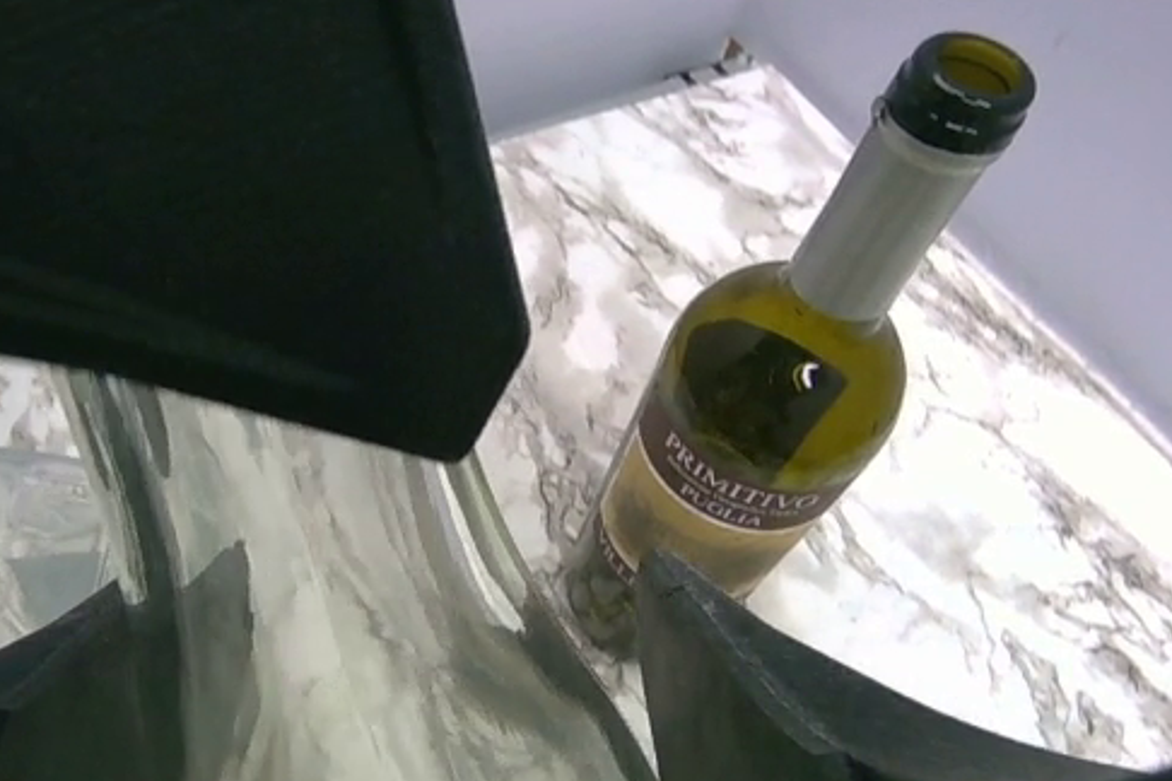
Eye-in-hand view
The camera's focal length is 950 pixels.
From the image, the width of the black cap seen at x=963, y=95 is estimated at 2.7 centimetres.
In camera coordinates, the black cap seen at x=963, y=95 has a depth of 19.7 centimetres.
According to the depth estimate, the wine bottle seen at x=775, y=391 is 27.2 centimetres from the camera.
